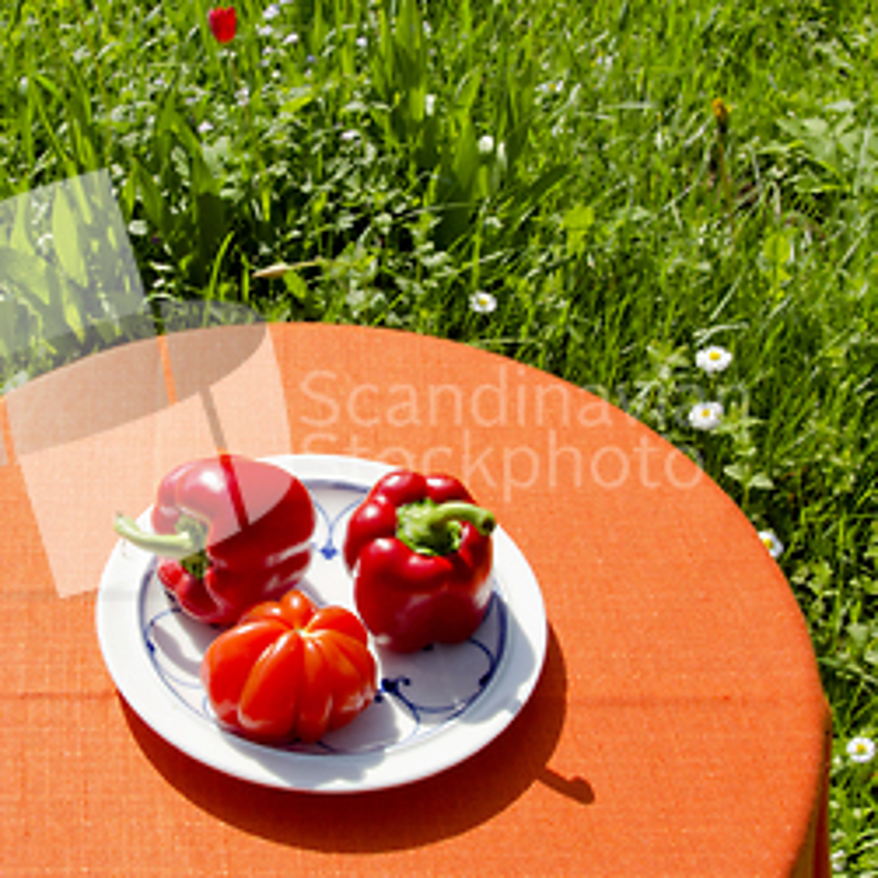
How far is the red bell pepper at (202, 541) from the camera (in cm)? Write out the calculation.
Edges: (164, 589), (298, 478)
Real span ≈ 18.1 cm
Span in the image = sqrt((298 - 164)^2 + (589 - 478)^2) = 174 px
Focal length ≈ 1310 px
Depth = focal length * real span / span in the image = 1310 * 18.1 / 174 = 136.3 cm
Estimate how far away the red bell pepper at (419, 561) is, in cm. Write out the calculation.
Edges: (414, 471), (414, 652)
Real span ≈ 18.3 cm
Span in the image = 652 - 471 = 181 px
Depth = focal length * real span / span in the image = 1310 * 18.3 / 181 = 132.4 cm
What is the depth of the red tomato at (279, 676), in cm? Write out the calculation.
Edges: (202, 667), (376, 667)
Real span ≈ 16.4 cm
Span in the image = 376 - 202 = 174 px
Depth = focal length * real span / span in the image = 1310 * 16.4 / 174 = 123.5 cm
